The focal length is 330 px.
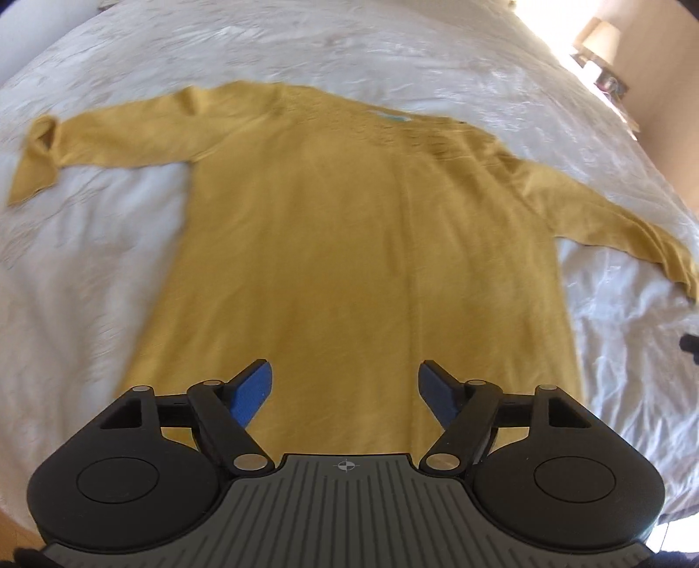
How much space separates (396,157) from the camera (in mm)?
312

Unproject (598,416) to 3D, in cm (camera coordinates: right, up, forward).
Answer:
(24.6, -12.1, 22.4)

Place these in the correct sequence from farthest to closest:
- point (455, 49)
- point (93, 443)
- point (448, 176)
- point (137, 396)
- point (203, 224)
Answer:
point (455, 49) → point (448, 176) → point (203, 224) → point (137, 396) → point (93, 443)

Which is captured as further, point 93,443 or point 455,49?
point 455,49

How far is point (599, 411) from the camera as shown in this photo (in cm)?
22.6

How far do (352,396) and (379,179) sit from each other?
20.0 cm

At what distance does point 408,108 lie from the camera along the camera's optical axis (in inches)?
14.05

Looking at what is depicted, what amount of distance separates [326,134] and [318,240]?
13.7 cm

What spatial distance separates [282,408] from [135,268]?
15.9 centimetres

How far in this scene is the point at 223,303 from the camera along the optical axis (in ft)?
0.716

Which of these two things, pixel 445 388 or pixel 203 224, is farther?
pixel 203 224

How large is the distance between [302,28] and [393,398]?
62.2cm

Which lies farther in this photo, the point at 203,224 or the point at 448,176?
the point at 448,176

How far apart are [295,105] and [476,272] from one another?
0.879ft

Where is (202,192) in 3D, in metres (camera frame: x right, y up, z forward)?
(-0.128, 0.088, 0.259)

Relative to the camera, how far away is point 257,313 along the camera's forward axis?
21.9 centimetres

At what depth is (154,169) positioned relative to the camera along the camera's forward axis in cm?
26.5

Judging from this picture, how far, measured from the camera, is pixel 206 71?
0.337m

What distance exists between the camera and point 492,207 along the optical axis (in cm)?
30.7

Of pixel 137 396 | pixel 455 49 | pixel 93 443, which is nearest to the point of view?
pixel 93 443

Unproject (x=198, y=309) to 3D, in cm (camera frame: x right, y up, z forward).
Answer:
(-10.4, -1.3, 21.2)

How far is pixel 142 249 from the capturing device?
0.226 meters

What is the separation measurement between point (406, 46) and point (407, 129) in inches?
12.42
